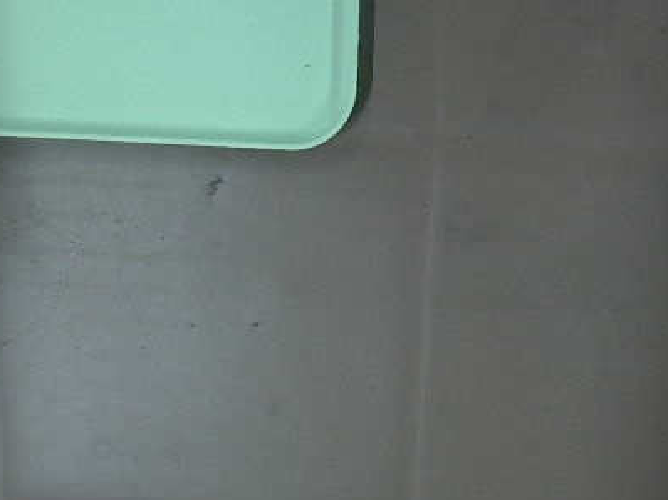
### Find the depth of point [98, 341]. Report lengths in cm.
The depth is 45.8 cm.

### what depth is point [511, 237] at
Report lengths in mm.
That's 432 mm.

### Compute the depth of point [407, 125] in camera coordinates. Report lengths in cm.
The camera is 42.6 cm from point [407, 125].

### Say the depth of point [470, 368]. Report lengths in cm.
Estimated at 44.6 cm.

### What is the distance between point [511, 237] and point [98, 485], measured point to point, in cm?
Close to 28.3 cm.

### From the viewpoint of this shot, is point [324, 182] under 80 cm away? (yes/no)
Yes

